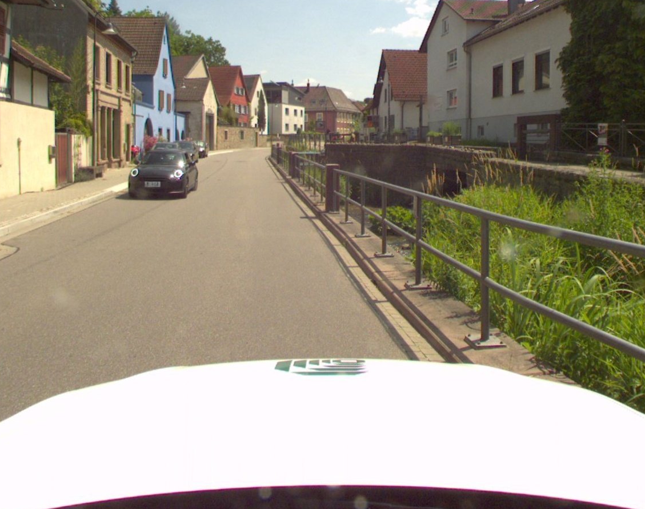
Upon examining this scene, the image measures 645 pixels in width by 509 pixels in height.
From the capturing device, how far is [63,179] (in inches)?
801

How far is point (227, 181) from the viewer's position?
22621 mm

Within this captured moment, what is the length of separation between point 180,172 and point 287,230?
23.3 ft

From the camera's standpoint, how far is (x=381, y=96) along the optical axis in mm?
55788

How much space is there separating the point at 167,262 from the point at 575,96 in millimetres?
18071

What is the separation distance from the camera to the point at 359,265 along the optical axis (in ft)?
25.1

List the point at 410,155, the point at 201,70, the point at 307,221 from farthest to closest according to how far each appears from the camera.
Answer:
the point at 201,70 → the point at 410,155 → the point at 307,221

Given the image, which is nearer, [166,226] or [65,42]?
[166,226]

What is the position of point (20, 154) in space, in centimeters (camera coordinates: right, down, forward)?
(-838, -272, 1492)

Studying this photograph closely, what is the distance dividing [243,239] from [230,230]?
3.80 feet

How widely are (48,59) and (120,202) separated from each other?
10753 mm

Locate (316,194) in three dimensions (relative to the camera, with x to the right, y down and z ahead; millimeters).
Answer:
(-216, -1832, 16805)

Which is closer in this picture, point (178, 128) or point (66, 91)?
point (66, 91)

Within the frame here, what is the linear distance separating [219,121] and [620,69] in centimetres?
5415

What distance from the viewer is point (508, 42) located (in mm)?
28524

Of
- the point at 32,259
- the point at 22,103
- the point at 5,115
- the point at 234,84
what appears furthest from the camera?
the point at 234,84

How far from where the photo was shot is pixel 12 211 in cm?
1172

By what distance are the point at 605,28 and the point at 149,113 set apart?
3113cm

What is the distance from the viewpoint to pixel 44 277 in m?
6.77

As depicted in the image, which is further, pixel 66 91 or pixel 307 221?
pixel 66 91

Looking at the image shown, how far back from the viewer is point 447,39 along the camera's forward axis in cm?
3695

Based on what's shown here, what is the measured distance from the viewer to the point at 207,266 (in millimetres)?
7458

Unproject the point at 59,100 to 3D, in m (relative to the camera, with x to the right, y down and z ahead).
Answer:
(-10.61, -6.06, 21.28)
